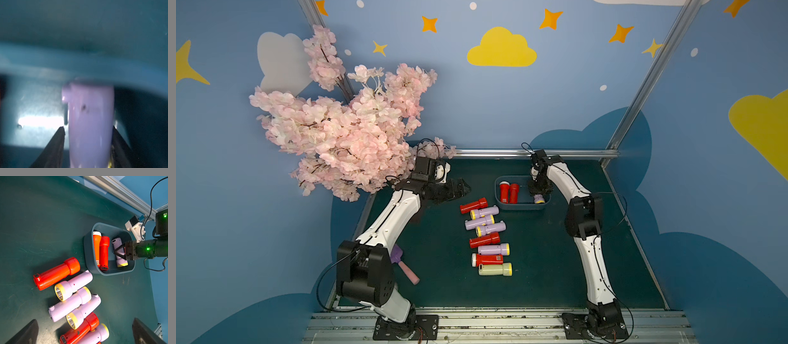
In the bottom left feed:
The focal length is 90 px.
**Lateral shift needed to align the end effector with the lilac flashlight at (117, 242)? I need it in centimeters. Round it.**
15 cm to the right.

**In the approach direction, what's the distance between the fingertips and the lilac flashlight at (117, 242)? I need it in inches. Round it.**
Approx. 14 in.

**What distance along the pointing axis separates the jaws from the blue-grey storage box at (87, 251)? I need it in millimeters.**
Approx. 242 mm.

